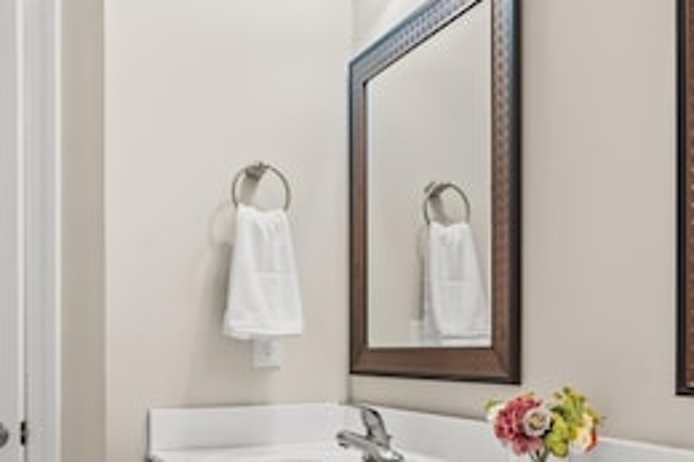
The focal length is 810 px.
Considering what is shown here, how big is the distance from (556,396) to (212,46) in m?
1.27

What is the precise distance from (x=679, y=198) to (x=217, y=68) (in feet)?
4.15

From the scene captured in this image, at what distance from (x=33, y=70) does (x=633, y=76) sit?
4.48 feet

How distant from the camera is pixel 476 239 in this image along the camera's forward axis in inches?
67.9

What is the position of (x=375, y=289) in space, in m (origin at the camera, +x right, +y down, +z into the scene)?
(0.07, 0.16, 2.07)

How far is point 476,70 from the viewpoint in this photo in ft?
5.75

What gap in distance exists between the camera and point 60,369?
1889 millimetres

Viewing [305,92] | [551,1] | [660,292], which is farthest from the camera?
[305,92]

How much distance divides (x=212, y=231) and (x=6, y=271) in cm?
50

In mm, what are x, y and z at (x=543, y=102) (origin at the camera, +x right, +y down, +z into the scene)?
(361, -228, 1565)

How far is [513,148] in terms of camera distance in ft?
5.28

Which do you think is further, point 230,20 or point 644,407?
point 230,20

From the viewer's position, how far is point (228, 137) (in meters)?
2.12

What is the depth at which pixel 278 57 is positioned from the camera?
7.28 feet

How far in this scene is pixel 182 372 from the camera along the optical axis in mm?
1984

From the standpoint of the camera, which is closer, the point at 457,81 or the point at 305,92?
the point at 457,81

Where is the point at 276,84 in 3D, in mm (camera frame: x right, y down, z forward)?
(-188, -374, 2206)

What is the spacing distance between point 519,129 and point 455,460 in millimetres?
682

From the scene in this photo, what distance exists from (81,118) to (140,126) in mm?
137

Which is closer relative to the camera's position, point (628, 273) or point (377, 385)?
point (628, 273)

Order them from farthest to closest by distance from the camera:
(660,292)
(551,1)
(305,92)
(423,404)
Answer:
(305,92)
(423,404)
(551,1)
(660,292)

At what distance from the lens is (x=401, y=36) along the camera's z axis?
201 centimetres

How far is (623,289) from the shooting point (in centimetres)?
134
